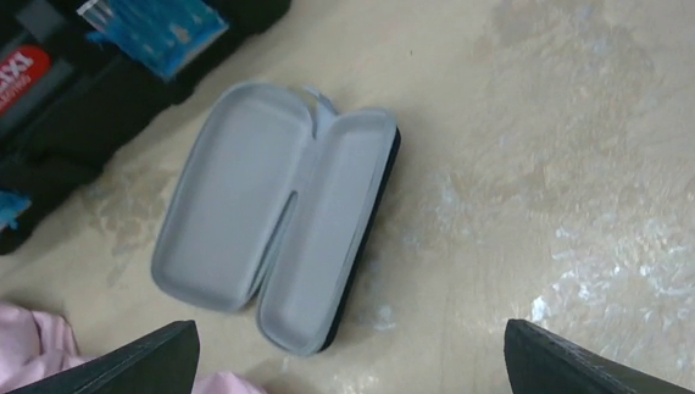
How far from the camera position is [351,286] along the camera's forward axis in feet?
1.16

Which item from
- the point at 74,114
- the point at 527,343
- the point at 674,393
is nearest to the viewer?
the point at 674,393

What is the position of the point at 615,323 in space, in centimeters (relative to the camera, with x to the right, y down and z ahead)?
(16.6, 7.8, 32.3)

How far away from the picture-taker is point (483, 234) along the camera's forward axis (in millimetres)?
365

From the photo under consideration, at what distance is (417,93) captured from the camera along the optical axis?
40.7cm

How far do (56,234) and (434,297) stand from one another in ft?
1.22

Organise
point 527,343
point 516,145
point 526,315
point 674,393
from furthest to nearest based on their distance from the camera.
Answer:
1. point 516,145
2. point 526,315
3. point 527,343
4. point 674,393

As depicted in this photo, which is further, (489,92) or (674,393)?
(489,92)

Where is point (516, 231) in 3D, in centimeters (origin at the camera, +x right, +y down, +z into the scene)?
(11.5, 2.3, 35.8)

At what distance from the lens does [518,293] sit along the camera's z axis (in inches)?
13.69

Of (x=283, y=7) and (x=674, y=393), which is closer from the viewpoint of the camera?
(x=674, y=393)

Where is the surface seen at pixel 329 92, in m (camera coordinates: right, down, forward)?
(-0.014, -0.086, 0.436)

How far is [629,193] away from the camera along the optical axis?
337 mm

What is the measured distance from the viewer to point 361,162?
0.40 metres

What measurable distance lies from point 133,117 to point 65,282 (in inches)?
6.63

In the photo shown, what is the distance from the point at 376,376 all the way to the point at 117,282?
0.25m

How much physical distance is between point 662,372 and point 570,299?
0.07m

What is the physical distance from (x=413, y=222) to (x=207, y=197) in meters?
0.16

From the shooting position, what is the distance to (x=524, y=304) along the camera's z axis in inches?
13.57

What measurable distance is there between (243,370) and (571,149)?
29.0 centimetres

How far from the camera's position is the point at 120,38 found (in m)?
0.37

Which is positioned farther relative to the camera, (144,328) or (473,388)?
(144,328)

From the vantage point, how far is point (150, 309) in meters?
0.45
